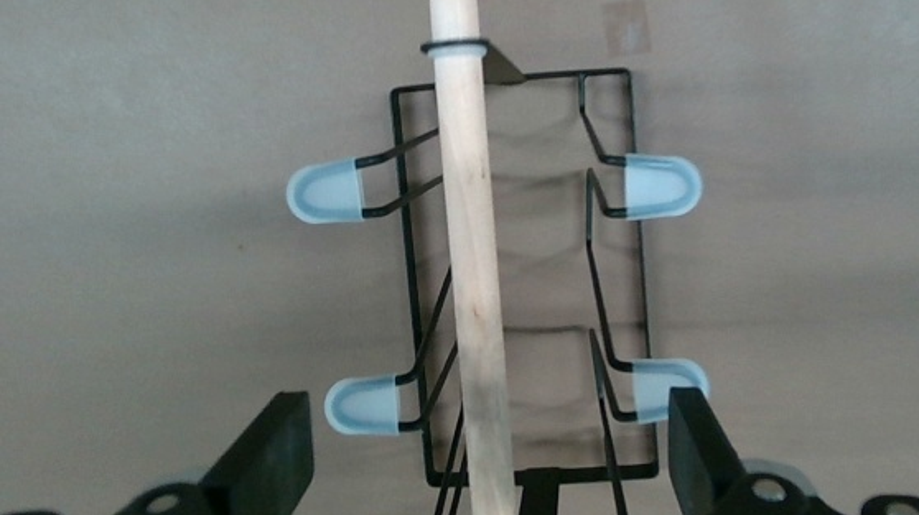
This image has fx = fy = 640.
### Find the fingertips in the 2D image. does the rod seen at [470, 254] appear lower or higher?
higher

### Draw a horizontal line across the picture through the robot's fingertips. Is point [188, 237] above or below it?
above

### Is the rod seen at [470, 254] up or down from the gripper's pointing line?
up

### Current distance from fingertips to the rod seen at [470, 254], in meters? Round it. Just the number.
0.04

